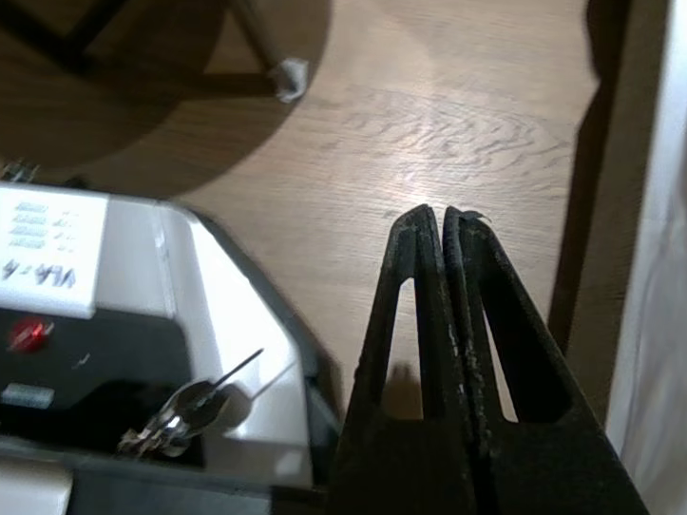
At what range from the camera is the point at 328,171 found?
787 millimetres

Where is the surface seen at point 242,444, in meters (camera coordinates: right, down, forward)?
(-0.087, 0.162, 0.542)

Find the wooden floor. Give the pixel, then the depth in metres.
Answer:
[445, 110], 0.778 metres

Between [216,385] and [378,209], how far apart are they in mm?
402

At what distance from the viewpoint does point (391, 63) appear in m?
0.79

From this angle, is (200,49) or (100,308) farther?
(200,49)

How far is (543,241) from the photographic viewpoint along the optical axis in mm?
746

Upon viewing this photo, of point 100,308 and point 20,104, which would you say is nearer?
point 100,308

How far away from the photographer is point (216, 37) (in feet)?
2.69

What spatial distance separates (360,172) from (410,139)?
77mm

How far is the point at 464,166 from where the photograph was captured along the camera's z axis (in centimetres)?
76.8

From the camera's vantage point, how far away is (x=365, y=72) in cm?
79.5

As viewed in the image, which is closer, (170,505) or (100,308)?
(170,505)

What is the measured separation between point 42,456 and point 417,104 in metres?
0.62

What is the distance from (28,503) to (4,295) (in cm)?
35.2

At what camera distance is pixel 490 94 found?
2.536 ft

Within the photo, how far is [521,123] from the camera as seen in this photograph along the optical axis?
764 millimetres

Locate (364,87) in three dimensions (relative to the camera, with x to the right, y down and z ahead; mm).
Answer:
(28, -223, 793)
